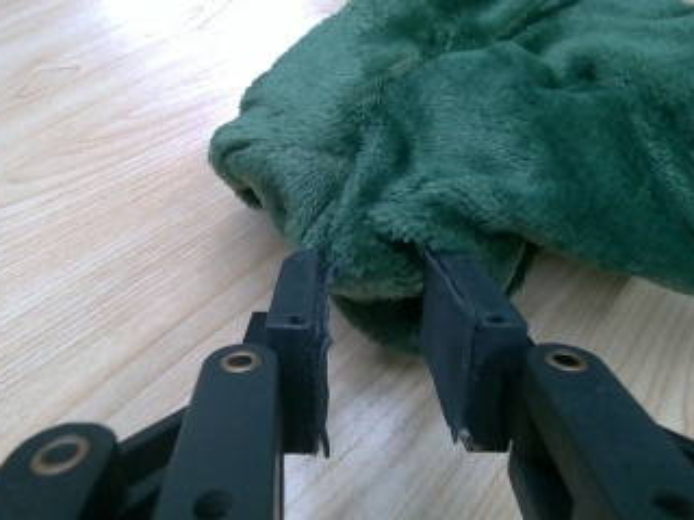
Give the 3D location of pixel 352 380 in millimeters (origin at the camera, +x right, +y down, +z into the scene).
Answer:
(1, 36, 141)

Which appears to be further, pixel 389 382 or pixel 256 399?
pixel 389 382

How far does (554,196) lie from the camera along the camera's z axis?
0.374ft

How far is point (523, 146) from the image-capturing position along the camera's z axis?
0.119 metres

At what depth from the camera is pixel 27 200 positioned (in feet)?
0.583

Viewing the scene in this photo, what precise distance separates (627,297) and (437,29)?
0.105m

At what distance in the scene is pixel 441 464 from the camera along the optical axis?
0.129 m

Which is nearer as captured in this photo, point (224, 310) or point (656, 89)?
point (656, 89)

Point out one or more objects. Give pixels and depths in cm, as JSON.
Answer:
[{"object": "cloth", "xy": [519, 139], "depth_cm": 11.9}]

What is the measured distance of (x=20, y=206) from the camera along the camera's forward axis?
176 mm

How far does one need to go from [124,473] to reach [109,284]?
11.2 centimetres

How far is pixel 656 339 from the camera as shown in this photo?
0.487ft

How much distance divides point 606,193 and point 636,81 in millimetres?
34

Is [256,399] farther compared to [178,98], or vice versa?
[178,98]

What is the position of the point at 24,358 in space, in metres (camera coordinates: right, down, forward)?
(-0.102, 0.031, 0.144)

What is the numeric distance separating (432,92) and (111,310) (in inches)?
4.78

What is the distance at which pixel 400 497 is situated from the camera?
12.4cm

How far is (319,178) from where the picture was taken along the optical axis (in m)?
0.108
